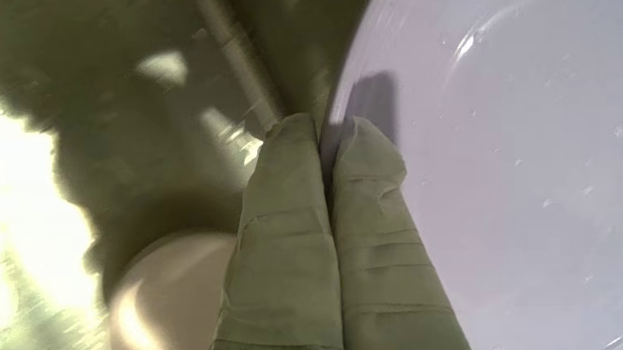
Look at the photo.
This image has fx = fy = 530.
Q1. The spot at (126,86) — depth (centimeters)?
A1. 31.4cm

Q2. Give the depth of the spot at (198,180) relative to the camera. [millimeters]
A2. 342mm

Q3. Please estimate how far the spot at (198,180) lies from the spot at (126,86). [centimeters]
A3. 7.6cm

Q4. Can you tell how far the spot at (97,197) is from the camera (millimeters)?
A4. 323mm

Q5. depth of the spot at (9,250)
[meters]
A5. 0.311m

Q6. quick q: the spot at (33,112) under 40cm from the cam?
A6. yep

